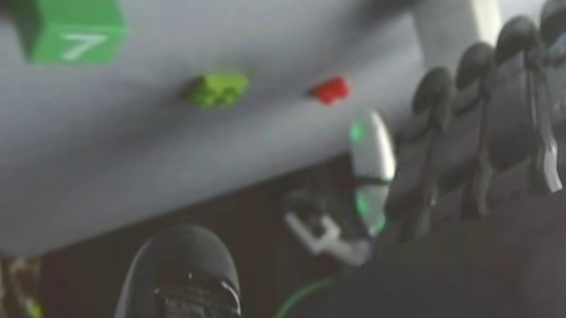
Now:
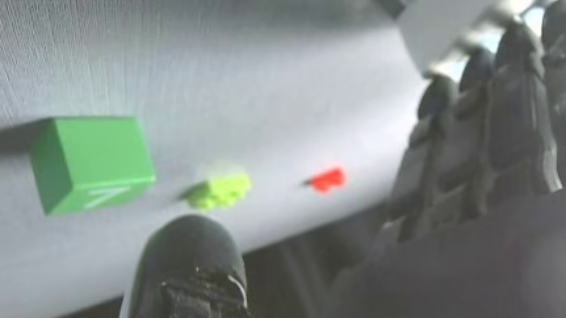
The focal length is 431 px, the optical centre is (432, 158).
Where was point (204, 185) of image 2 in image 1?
[200, 81]
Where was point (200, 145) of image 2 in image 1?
[183, 22]
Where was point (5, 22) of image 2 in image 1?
out of view
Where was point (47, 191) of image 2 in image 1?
[27, 37]
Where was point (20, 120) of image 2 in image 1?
out of view
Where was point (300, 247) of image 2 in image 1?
[316, 176]
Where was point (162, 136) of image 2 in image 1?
[140, 3]
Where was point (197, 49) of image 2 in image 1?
out of view
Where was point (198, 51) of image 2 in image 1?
out of view
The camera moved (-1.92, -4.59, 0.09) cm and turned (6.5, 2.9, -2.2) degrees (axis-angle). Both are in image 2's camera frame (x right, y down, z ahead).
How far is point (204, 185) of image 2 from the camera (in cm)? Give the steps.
Same point in image 1: (200, 81)
Lens distortion: small
Corrected for the turn = (200, 81) rotated by (-6.5, -2.9, 2.2) degrees = (177, 120)
Shift in y = 120 - 185 = -65 px
Pixels from centre = 120 - 158 = -38 px
Depth = (focal length * move down - pixels from centre * move ahead) / shift = (431 * (-4.59) - (-38) * 0.09) / (-65) = (-1978.29 - (-3.42)) / (-65) = -1974.87 / (-65) = 30.4 cm
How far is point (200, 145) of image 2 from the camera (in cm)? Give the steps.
Same point in image 1: (183, 22)
Lens distortion: small
Corrected for the turn = (183, 22) rotated by (-6.5, -2.9, 2.2) degrees = (166, 61)
Shift in y = 61 - 145 = -84 px
Pixels from centre = 61 - 158 = -97 px
Depth = (focal length * move down - pixels from centre * move ahead) / shift = (431 * (-4.59) - (-97) * 0.09) / (-84) = (-1978.29 - (-8.73)) / (-84) = -1969.56 / (-84) = 23.4 cm
